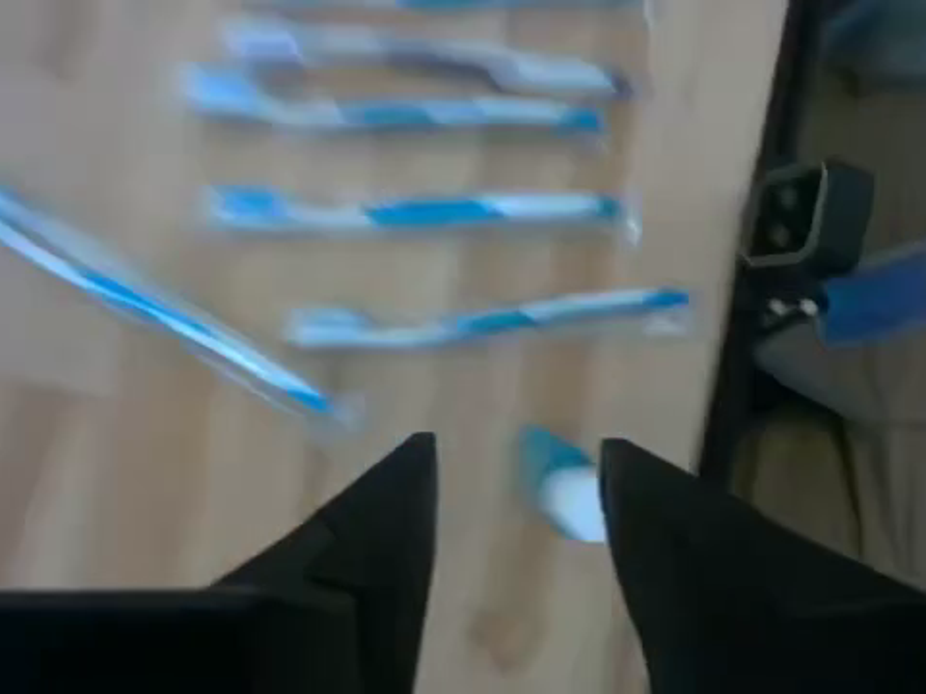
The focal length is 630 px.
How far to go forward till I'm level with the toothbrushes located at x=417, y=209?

197 millimeters

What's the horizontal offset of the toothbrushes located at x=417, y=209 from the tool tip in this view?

left by 32 millimeters

